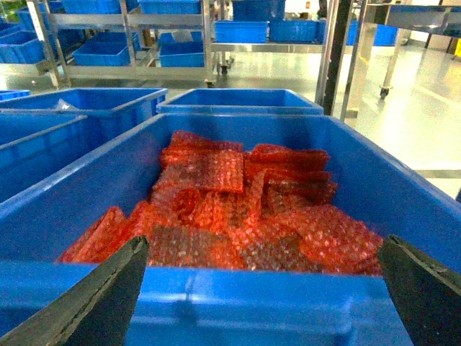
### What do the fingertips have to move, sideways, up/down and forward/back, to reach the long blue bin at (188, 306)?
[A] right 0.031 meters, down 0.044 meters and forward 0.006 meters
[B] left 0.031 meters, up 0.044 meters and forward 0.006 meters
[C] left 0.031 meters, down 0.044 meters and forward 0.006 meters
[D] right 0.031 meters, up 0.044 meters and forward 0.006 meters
C

